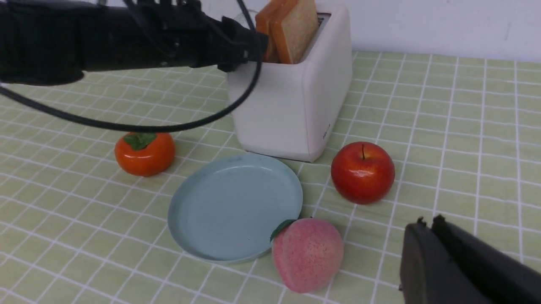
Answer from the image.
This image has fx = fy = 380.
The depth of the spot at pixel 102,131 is 72.9 centimetres.
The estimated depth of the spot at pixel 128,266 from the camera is 49.6 centimetres.
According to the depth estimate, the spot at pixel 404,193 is 51.9 centimetres from the camera.
